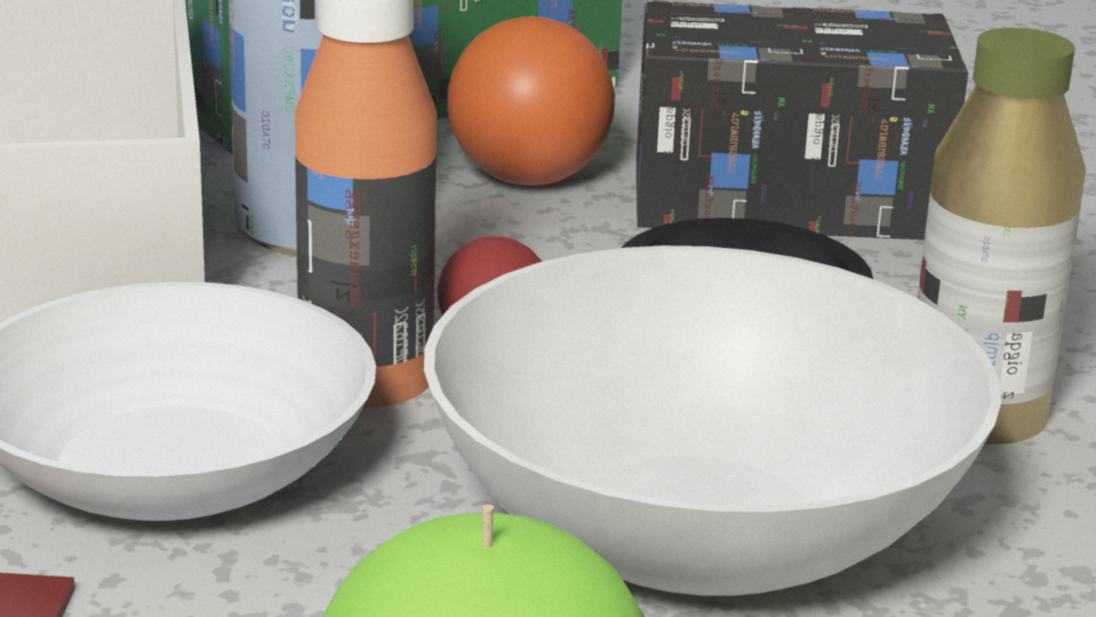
Input: camera to the bottle at x=1009, y=218 longer than camera to the ball at x=531, y=101? Return a boolean.
Output: false
Input: I'm trying to figure out how much farther back point x=160, y=56 is than the bowl at x=174, y=396. Any idea? Round it.
Output: 18 centimetres, approximately.
Input: Is point x=217, y=70 nearer than 180 centimetres to the camera or not? Return a boolean.
Output: true
